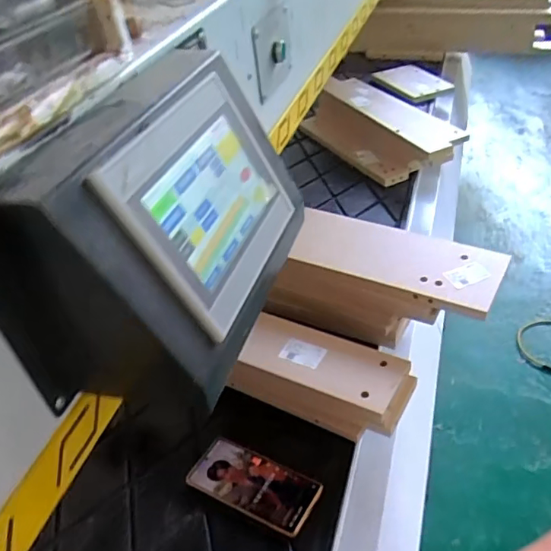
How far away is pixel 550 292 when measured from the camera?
6.937 feet

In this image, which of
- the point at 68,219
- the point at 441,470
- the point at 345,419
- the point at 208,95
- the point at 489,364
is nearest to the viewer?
the point at 68,219

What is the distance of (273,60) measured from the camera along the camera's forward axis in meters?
0.805

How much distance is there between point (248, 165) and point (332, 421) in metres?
0.370

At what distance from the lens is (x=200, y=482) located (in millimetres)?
667

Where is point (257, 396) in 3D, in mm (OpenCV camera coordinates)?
(-25, 173, 750)

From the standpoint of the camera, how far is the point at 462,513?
4.690 ft

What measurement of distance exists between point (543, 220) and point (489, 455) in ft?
4.645

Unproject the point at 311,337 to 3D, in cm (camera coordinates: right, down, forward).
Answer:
(5.3, 9.1, 76.2)

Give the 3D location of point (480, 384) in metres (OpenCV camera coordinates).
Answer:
(0.714, 0.380, 1.766)

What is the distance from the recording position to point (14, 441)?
0.392 m

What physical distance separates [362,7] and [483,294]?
101.8 cm

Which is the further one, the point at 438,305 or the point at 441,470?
the point at 441,470

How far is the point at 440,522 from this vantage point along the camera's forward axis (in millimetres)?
1408

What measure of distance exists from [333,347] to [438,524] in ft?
3.175

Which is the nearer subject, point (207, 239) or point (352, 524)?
point (207, 239)

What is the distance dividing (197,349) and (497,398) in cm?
160.5

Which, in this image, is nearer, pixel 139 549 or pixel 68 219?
pixel 68 219

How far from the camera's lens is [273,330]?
769 mm

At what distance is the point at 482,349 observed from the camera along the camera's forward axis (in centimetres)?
185.5

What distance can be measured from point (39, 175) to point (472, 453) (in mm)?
1577

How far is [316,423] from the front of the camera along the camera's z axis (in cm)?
71.7

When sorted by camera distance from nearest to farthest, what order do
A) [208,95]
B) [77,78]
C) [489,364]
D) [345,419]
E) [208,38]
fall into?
[77,78], [208,95], [208,38], [345,419], [489,364]
